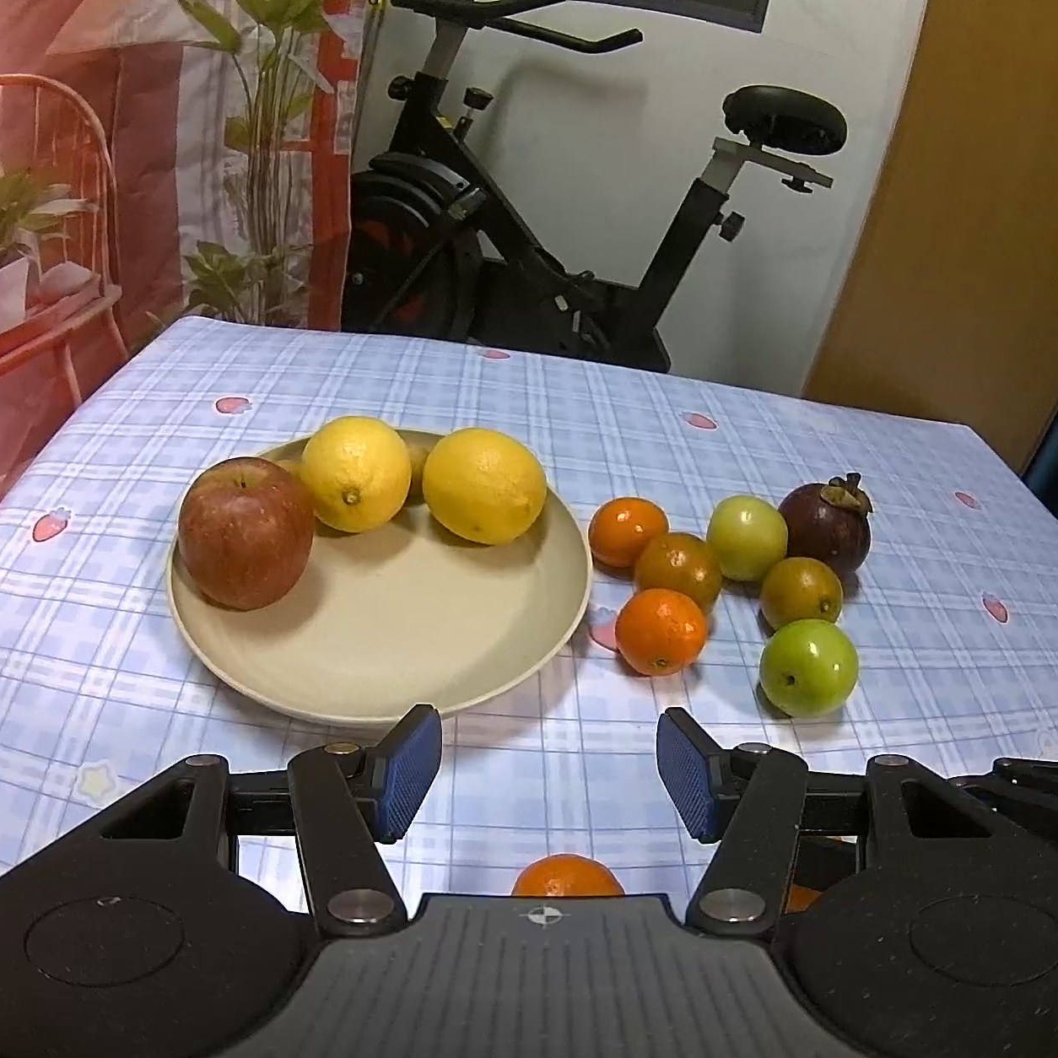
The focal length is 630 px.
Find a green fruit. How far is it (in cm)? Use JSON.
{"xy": [808, 664], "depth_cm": 25.3}
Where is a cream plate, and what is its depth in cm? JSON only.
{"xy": [400, 614], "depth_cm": 27.6}
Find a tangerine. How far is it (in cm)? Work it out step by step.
Position in the image: (663, 626)
Edges: (615, 632), (706, 632)
Size in pixels = 706 − 615 = 91 px
Physical size ≈ 4.0 cm
Depth = focal length × physical size / size in pixels = 630 × 4.0 / 91 = 27.7 cm
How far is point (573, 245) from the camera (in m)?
1.258
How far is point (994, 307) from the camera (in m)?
0.541
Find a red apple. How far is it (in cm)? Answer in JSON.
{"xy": [245, 520], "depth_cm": 22.9}
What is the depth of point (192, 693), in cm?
22.8
